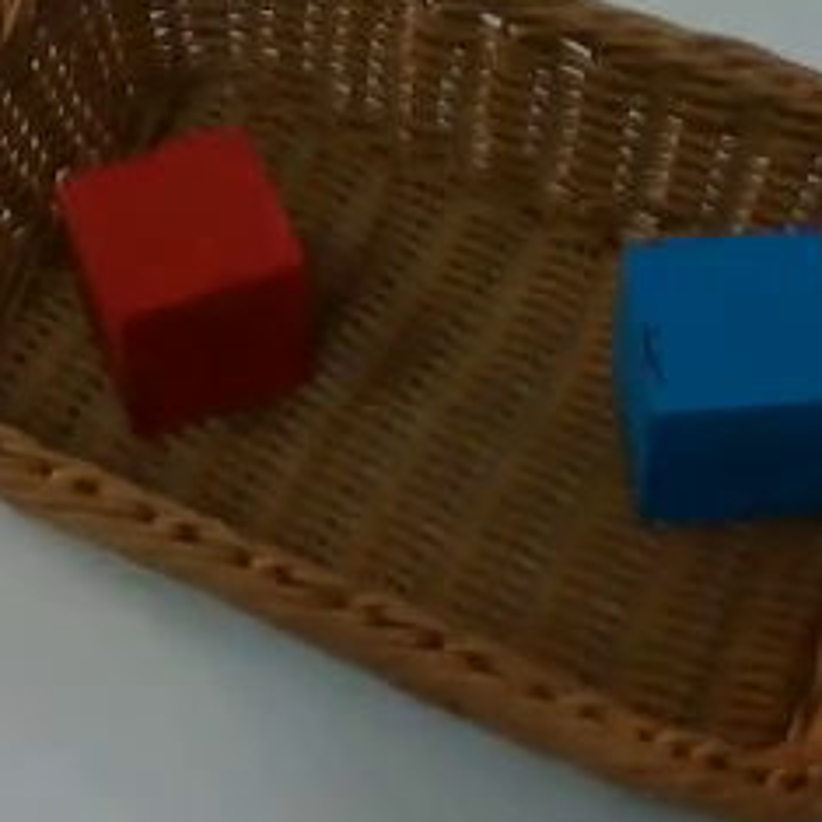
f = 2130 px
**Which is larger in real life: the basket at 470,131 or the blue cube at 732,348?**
basket

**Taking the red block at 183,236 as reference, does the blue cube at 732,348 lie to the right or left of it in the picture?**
right

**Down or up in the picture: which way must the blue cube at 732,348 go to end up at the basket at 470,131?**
up

